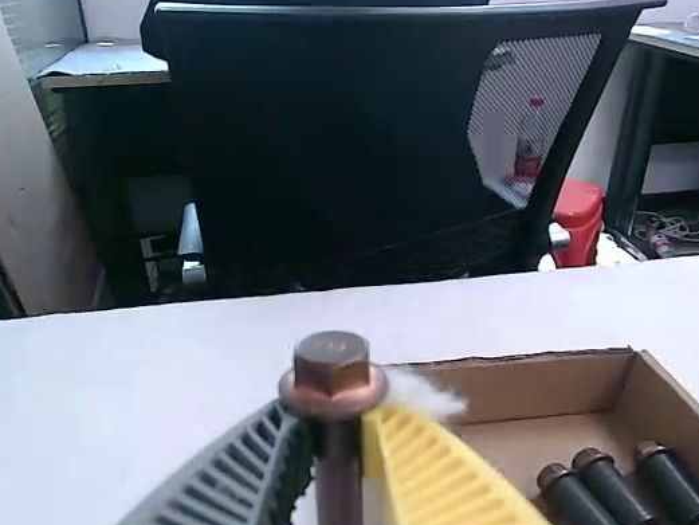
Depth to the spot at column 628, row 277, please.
53.4 cm

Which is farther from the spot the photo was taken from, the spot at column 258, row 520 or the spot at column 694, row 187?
the spot at column 694, row 187

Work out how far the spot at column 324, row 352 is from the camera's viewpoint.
12.4 cm

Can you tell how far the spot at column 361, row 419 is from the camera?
11.9 cm

